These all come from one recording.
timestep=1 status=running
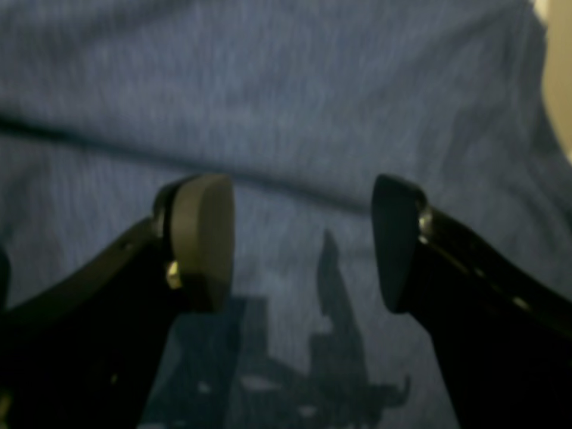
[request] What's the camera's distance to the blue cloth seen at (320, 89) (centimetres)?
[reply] 18.9 centimeters.
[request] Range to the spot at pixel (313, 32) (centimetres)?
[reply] 19.1 centimeters.
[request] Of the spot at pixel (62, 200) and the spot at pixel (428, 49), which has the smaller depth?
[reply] The spot at pixel (62, 200).
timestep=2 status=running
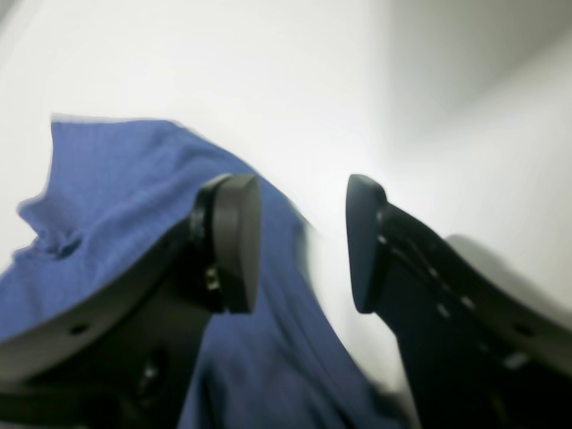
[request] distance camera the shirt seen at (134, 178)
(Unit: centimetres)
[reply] 34.3 centimeters.
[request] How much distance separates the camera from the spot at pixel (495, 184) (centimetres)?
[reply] 18.8 centimeters.
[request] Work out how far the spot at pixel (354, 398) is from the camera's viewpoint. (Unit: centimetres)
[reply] 20.6 centimeters.
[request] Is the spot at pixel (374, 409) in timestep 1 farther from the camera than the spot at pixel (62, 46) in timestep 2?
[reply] No.
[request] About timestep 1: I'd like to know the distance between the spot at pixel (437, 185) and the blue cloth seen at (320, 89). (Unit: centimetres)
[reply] 9.6 centimeters.
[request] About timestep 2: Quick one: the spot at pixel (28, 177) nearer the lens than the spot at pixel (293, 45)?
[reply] No.
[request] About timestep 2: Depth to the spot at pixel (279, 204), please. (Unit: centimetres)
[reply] 25.3 centimeters.
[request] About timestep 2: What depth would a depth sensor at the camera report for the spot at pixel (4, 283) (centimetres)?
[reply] 42.9 centimeters.
